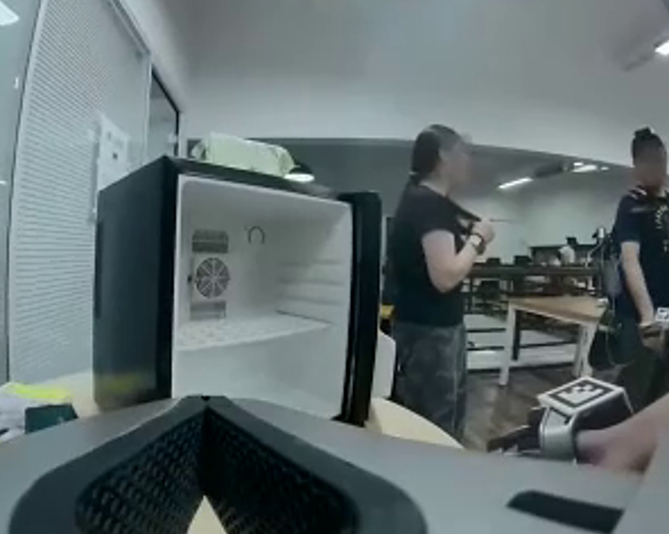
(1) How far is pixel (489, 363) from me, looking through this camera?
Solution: roughly 353.9 centimeters
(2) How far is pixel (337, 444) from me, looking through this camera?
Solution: roughly 8.8 centimeters
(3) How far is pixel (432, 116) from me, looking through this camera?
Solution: roughly 314.0 centimeters
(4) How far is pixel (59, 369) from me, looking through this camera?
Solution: roughly 97.7 centimeters
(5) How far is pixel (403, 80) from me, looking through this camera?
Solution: roughly 306.0 centimeters
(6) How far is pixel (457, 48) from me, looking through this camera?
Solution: roughly 312.9 centimeters
